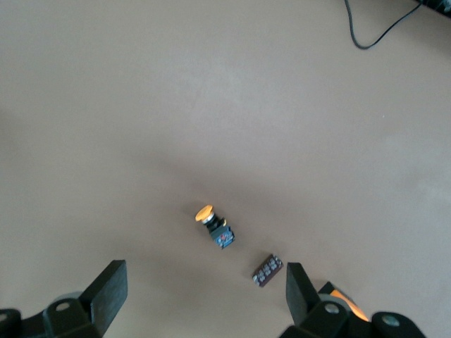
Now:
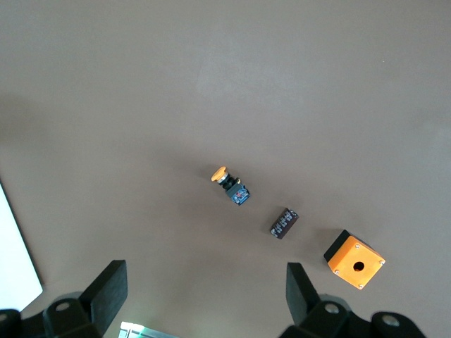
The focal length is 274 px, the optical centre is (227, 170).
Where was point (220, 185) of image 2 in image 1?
[204, 226]
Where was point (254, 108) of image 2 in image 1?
[249, 147]
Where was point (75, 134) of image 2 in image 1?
[50, 153]
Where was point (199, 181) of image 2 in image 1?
[182, 217]
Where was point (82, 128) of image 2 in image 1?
[59, 147]
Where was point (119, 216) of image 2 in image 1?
[89, 246]
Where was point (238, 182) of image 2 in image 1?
[224, 223]
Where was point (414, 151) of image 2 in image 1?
[405, 208]
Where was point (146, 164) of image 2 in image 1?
[126, 193]
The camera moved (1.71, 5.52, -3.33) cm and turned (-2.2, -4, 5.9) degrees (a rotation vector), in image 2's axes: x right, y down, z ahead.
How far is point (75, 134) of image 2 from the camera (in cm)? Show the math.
Same point in image 1: (50, 153)
Lens distortion: small
With the camera's turn undone = (50, 153) rotated by (2.2, 4, -5.9) degrees = (74, 160)
Parallax in y = 160 - 134 = 26 px
Pixels from centre = 160 - 170 = -10 px
Depth = (focal length * move down - pixels from centre * move ahead) / parallax = (274 * 5.52 - (-10) * (-3.33)) / 26 = (1512.48 - 33.3) / 26 = 1479.18 / 26 = 56.9 cm
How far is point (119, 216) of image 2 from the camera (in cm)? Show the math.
Same point in image 1: (89, 246)
Lens distortion: small
With the camera's turn undone = (89, 246) rotated by (2.2, 4, -5.9) degrees = (121, 245)
Parallax in y = 245 - 216 = 29 px
Pixels from centre = 245 - 170 = 75 px
Depth = (focal length * move down - pixels from centre * move ahead) / parallax = (274 * 5.52 - 75 * (-3.33)) / 29 = (1512.48 - (-249.75)) / 29 = 1762.23 / 29 = 60.8 cm
